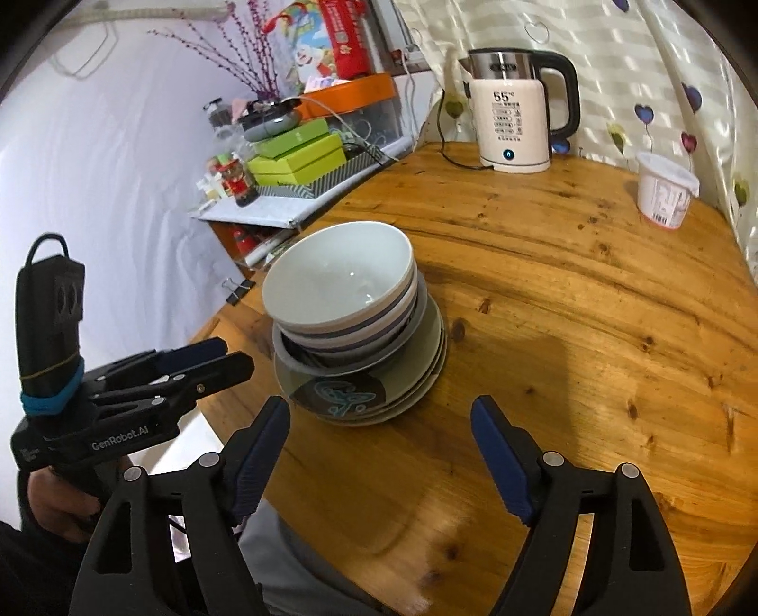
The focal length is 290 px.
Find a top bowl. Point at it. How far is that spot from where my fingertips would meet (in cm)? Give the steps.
Where the fingertips would meet: at (380, 401), depth ≈ 12.9 cm
Top bowl: at (346, 272), depth ≈ 22.3 cm
Forward = object depth − fingertip depth = 22.3 − 12.9 = 9.4 cm
Right of the fingertips ≈ -2.6 cm
Down from the fingertips ≈ -7.5 cm
Total distance = √(forward² + right² + down²) = √(9.4² + (-2.6)² + (-7.5)²) = 12.3 cm
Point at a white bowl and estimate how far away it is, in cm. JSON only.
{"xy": [391, 319], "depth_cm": 18.0}
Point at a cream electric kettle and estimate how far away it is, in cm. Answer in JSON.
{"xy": [506, 93], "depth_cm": 32.9}
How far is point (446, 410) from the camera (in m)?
0.21
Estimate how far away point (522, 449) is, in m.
0.08
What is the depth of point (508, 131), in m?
0.38
